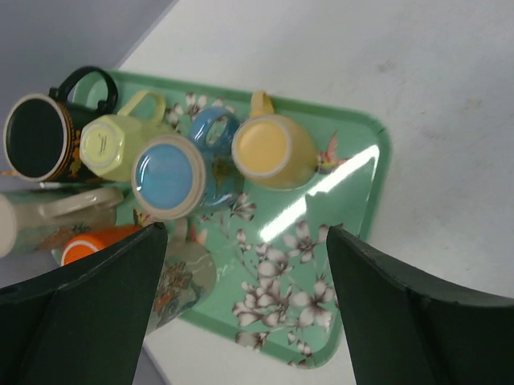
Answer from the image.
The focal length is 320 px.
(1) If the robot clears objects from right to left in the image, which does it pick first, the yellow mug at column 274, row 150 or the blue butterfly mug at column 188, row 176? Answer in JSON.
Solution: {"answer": "the yellow mug"}
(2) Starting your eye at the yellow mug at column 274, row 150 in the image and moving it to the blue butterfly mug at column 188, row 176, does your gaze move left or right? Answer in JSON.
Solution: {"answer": "left"}
